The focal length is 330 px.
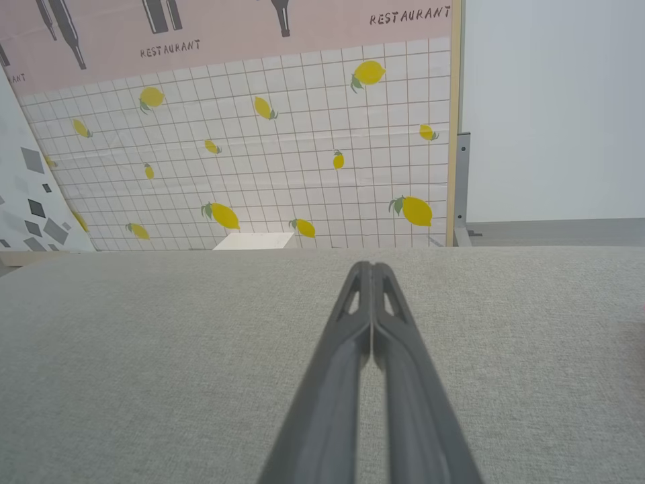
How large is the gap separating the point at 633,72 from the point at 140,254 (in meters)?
1.156

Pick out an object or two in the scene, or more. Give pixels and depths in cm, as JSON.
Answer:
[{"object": "pink strip", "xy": [211, 33], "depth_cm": 80.5}]

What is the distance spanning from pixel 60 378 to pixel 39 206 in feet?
4.006

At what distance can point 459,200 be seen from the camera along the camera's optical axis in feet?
3.246

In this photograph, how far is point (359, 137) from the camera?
0.831 metres

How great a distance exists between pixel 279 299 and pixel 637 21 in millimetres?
1033

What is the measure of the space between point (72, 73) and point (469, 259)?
3.699 feet

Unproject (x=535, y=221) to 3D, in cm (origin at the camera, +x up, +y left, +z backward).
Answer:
(6.4, -66.3, -96.6)

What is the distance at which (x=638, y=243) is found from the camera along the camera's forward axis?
0.899 meters

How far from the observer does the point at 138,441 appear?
236 mm

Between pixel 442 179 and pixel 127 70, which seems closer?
pixel 442 179

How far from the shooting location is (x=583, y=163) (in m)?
0.850

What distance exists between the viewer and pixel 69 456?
0.775ft

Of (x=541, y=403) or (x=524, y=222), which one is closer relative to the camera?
(x=541, y=403)

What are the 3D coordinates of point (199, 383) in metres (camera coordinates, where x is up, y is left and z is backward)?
(-0.111, 0.095, -0.270)

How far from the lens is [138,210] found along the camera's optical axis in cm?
112.9

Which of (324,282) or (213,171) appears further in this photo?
(213,171)

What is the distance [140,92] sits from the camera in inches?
36.34
